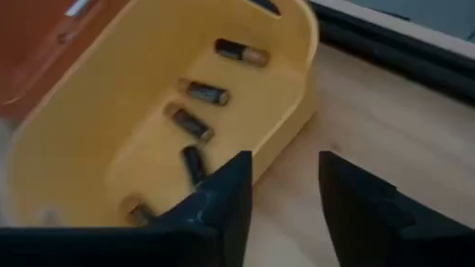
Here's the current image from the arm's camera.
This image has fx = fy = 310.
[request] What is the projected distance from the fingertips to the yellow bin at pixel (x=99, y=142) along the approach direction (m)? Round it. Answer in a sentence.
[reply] The approach-axis offset between the TCP and the yellow bin at pixel (x=99, y=142) is 0.13 m.
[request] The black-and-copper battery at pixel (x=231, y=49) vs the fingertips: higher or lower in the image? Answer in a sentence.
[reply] The black-and-copper battery at pixel (x=231, y=49) is higher in the image.
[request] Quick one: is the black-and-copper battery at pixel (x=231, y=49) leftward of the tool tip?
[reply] yes
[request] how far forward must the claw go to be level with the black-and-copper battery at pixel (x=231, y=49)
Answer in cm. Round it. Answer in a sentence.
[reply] Counting only the direction the gripper points, the black-and-copper battery at pixel (x=231, y=49) is ahead of the jaw tips by 15 cm.
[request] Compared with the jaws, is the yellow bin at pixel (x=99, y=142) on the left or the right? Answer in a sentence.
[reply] To bring the tool in line with the yellow bin at pixel (x=99, y=142), nudge it left.
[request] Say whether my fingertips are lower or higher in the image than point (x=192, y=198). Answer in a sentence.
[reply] In the image, the fingertips appear higher than point (x=192, y=198).
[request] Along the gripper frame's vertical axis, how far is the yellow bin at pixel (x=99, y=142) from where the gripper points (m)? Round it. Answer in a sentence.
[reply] The TCP, moving up or down in the tool frame to center on the yellow bin at pixel (x=99, y=142), needs to go 0.06 m down.
